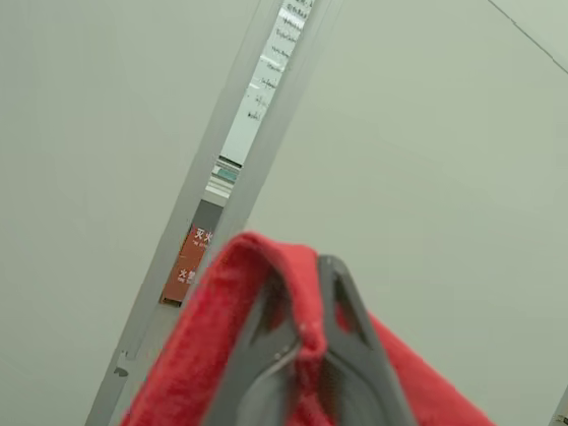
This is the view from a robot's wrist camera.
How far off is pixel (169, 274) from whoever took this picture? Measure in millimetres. Roughly 705 mm from the viewpoint.
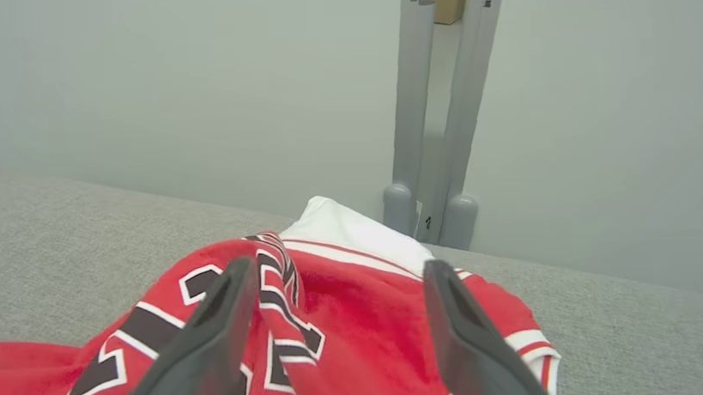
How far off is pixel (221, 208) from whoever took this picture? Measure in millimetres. Roughly 374 mm from the viewpoint.
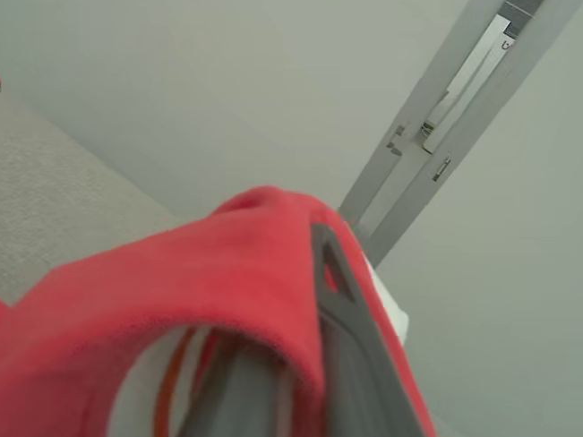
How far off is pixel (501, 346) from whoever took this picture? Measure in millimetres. Roughly 638 mm from the viewpoint.
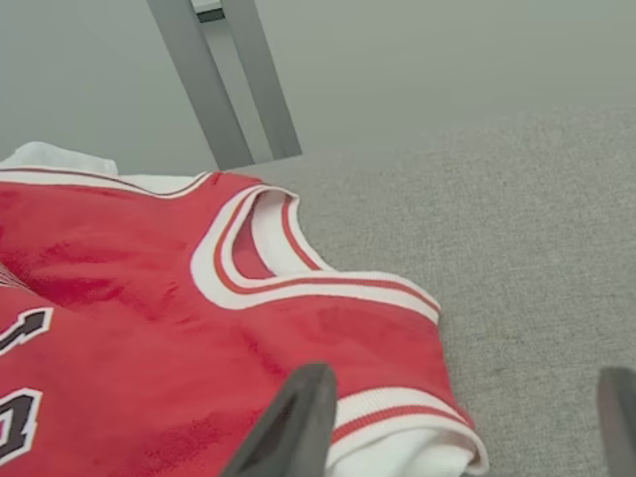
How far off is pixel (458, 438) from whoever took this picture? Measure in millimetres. Roughly 158 mm from the viewpoint.
